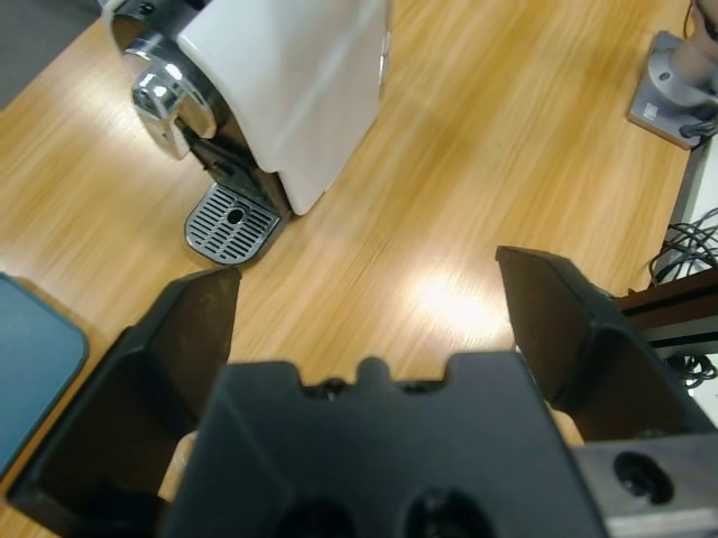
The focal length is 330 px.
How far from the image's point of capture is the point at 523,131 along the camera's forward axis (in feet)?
1.40

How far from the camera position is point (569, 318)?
82 millimetres

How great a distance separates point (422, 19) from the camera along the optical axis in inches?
18.49

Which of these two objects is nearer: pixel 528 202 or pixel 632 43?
pixel 528 202

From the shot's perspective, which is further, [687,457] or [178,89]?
[178,89]

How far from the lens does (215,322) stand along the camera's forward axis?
104 millimetres

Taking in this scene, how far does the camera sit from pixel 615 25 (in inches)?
19.09

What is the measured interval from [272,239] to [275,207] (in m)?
0.04

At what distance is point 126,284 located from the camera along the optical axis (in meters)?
0.36

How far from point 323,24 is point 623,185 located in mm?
397

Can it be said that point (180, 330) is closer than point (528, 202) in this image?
Yes

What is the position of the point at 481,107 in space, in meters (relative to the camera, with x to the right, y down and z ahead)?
(0.150, -0.240, 0.435)

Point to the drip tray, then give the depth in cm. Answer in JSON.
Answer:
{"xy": [232, 221], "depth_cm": 35.5}

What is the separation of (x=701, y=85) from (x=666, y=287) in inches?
14.74

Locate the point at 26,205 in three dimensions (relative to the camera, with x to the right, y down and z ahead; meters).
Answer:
(-0.394, -0.098, 0.374)

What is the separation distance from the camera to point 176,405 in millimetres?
82

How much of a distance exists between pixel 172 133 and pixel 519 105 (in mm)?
419

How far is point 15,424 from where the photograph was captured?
314 mm
